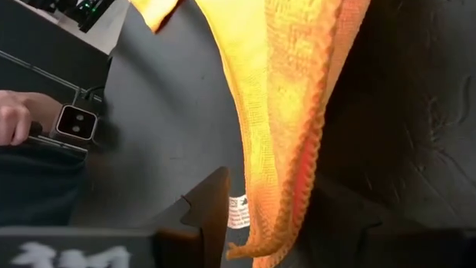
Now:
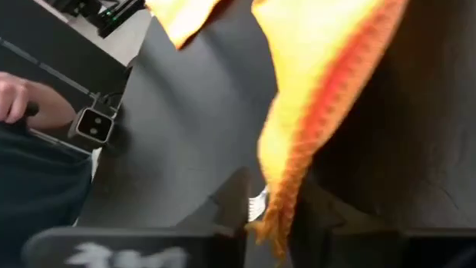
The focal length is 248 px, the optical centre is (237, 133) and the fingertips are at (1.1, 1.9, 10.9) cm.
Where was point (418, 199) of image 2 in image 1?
[416, 165]
